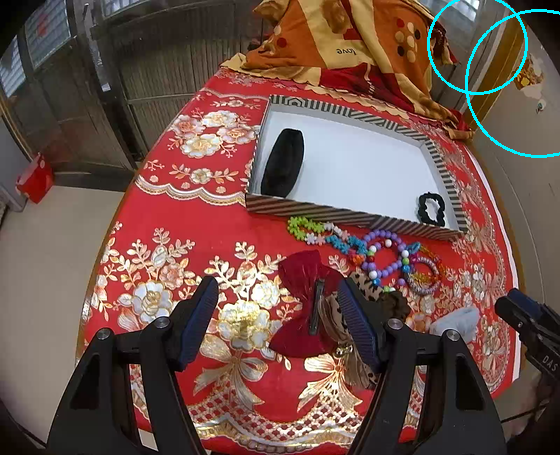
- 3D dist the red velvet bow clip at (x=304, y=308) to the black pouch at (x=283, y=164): 156 mm
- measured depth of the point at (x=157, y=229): 233 mm
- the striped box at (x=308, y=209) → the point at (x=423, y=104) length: 548 mm
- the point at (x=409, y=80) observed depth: 409 mm
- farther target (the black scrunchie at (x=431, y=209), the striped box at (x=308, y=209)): the black scrunchie
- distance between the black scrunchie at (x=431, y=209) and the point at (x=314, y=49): 492 mm
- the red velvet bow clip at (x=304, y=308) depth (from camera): 197 mm
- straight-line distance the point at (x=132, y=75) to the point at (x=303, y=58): 821 mm
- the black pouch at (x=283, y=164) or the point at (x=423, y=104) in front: the black pouch at (x=283, y=164)
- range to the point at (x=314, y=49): 423 mm
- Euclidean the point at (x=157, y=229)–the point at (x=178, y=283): 74 mm
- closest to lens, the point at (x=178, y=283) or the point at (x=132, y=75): the point at (x=178, y=283)
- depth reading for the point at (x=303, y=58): 428 mm
